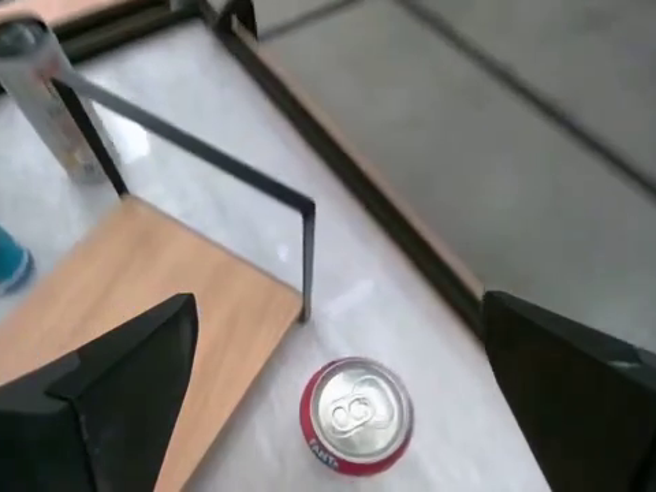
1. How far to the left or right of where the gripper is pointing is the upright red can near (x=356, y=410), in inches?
right: 0.8 in
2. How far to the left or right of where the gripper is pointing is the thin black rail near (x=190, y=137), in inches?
left: 3.0 in
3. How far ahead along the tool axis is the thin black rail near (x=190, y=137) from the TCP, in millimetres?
around 176 mm
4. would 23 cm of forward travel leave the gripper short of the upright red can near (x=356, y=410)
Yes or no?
no
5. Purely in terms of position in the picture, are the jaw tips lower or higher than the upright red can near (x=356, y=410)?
higher
